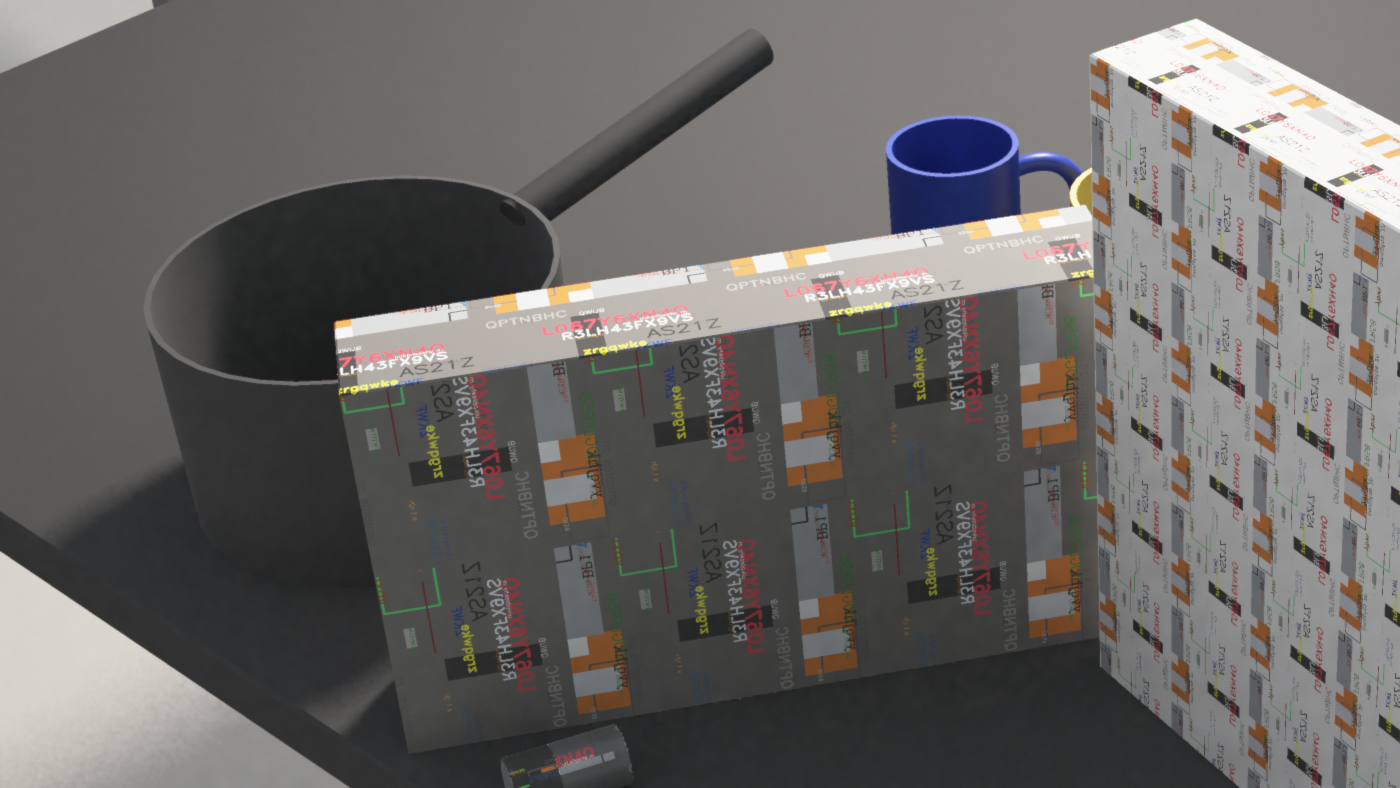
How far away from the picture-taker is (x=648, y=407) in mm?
1080

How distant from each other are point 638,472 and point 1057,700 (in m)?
0.21

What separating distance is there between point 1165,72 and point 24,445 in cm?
68.2

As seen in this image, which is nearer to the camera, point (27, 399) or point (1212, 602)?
point (1212, 602)

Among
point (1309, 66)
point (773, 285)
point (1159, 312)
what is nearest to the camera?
point (1159, 312)

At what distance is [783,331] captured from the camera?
3.513 ft

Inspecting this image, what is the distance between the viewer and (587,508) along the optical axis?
110.1cm

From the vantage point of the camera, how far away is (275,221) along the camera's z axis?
1.36m

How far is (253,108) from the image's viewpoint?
5.647ft

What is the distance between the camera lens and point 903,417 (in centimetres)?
110.1

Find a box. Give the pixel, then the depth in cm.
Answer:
[730,476], 110.3 cm

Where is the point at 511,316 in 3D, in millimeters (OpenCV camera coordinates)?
(-77, -32, 1095)

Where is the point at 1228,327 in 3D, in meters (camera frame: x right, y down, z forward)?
(0.193, -0.024, 0.981)

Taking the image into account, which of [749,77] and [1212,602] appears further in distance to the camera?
[749,77]

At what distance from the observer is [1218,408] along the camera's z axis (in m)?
1.00

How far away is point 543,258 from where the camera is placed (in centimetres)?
132.4

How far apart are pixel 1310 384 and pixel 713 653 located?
0.31 meters

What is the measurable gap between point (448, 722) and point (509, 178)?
20.90 inches
